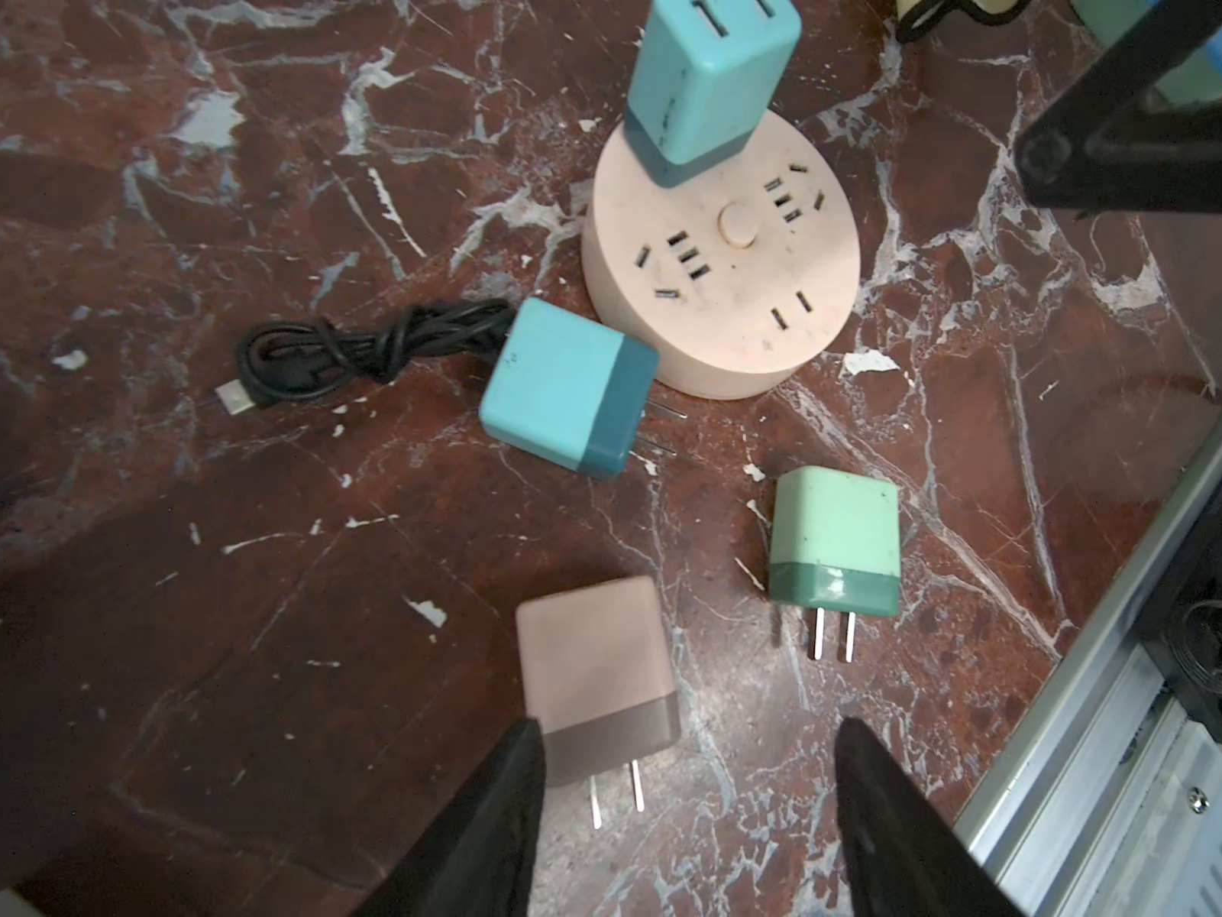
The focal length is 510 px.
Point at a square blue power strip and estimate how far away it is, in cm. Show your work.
Position in the image: (564, 403)
Opposite edges: (498, 361), (640, 419)
Apparent size = sqrt((640 - 498)^2 + (419 - 361)^2) = 153 px
Physical size ≈ 4.4 cm
Depth = focal length * physical size / apparent size = 510 * 4.4 / 153 = 14.7 cm
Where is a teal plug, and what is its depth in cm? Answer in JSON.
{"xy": [716, 46], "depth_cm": 13.2}
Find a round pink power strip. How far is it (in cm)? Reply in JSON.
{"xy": [721, 265], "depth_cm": 17.5}
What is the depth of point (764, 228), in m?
0.184
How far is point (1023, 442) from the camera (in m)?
0.245
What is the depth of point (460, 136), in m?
0.184
